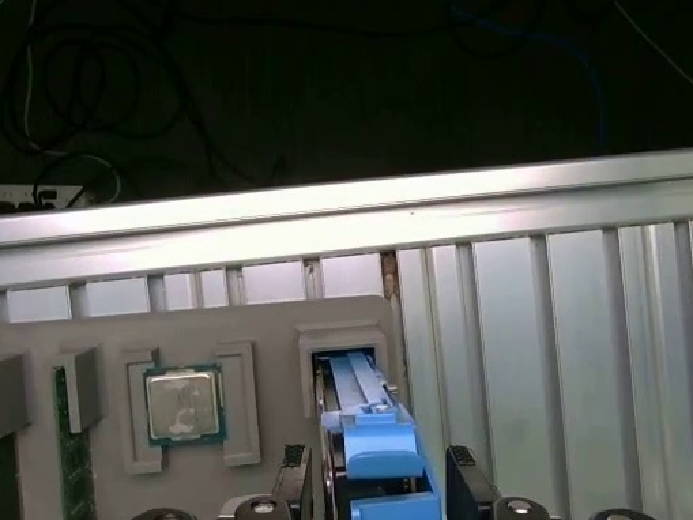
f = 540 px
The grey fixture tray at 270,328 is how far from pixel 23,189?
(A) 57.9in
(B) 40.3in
B
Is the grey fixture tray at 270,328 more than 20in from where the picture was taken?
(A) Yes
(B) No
B
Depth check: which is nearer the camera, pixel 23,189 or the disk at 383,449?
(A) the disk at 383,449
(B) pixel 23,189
A
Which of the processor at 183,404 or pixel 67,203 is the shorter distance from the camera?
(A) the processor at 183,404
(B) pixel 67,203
A
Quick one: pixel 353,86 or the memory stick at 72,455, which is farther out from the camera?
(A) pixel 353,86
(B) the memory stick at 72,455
A
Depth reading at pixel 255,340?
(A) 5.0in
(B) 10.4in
B
